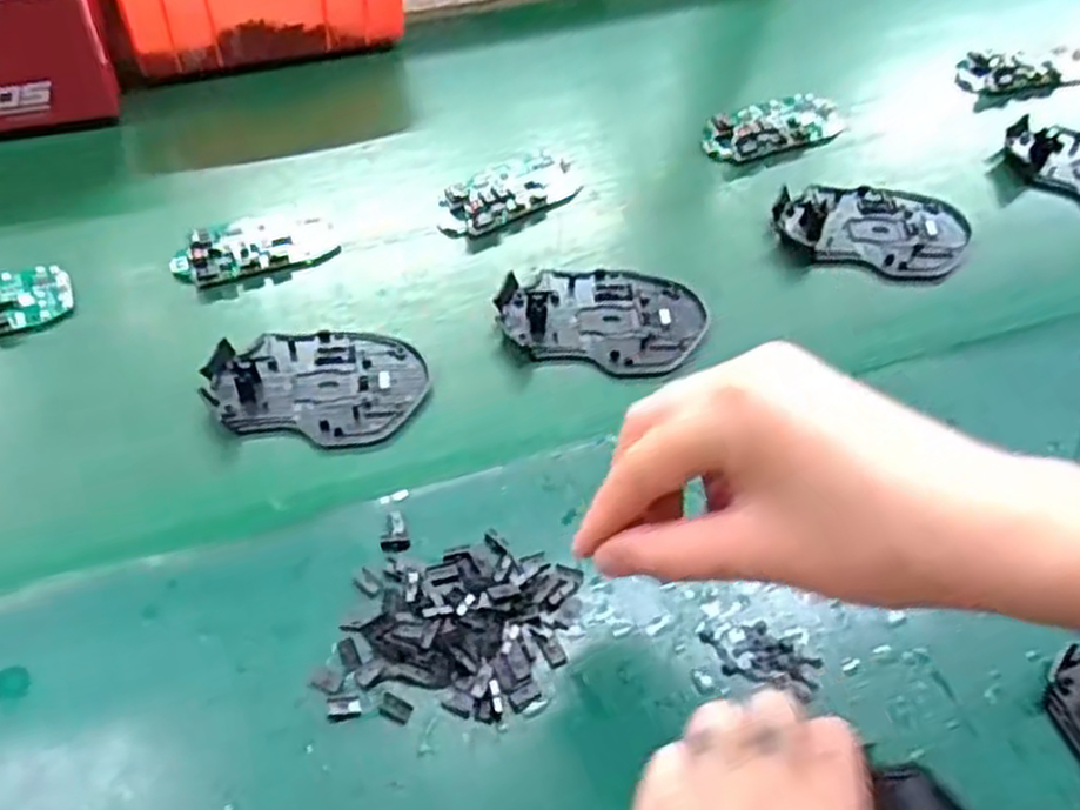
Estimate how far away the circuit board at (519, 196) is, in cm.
58.0
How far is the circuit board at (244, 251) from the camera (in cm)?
55.1
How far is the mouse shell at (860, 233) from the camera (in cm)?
56.4
